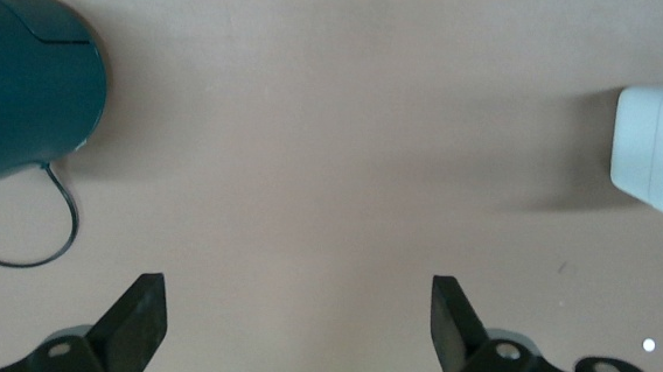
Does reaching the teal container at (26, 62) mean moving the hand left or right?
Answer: left
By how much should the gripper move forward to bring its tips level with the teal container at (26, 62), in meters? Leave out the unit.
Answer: 0.302
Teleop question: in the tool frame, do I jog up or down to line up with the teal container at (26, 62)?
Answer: up
